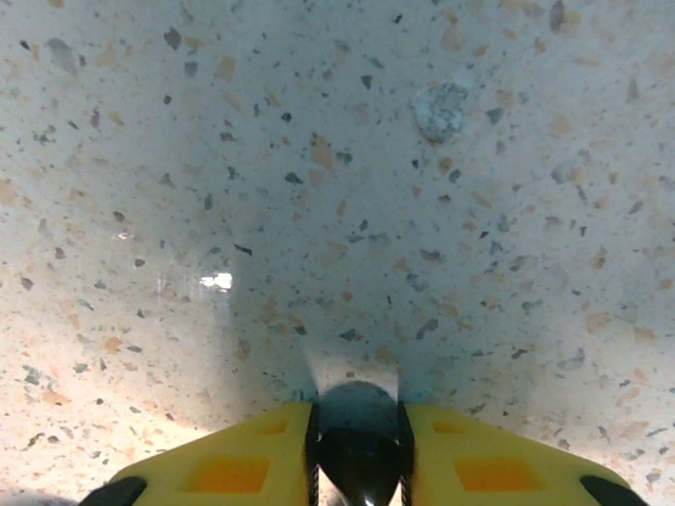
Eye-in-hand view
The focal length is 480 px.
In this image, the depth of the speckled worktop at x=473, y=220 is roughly 3.0in.
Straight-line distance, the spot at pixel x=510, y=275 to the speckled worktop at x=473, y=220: 0.5in.
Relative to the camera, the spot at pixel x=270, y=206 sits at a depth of 3.0in.
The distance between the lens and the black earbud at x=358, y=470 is 3.4in.
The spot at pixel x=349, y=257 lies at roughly 3.1in from the camera.
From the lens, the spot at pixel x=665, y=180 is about 2.8in away.
